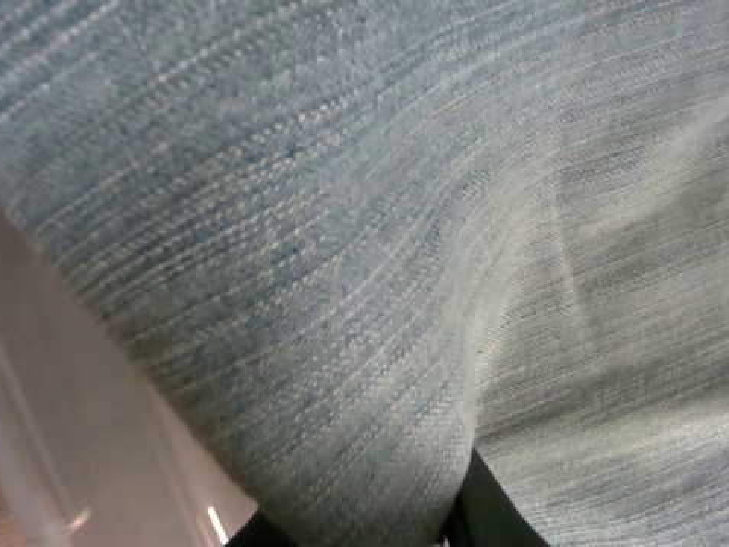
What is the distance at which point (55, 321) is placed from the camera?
0.666ft

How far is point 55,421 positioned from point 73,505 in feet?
0.118

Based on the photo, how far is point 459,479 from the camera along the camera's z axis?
69 millimetres

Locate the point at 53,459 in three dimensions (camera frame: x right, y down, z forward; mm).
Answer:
(-126, 76, 205)

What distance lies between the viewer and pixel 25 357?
0.202 metres

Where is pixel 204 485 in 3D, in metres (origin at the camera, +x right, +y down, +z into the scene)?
(-0.069, 0.091, 0.215)

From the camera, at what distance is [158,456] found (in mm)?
212

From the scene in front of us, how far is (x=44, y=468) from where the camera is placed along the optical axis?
0.672ft

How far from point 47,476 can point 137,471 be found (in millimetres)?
34

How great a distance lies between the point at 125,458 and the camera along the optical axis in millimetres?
210

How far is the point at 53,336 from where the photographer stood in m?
0.203

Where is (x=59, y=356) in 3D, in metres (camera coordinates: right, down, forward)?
(-0.122, 0.033, 0.204)

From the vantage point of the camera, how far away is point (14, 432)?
0.664 feet

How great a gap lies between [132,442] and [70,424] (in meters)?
0.025

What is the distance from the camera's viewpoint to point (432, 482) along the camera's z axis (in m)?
0.075
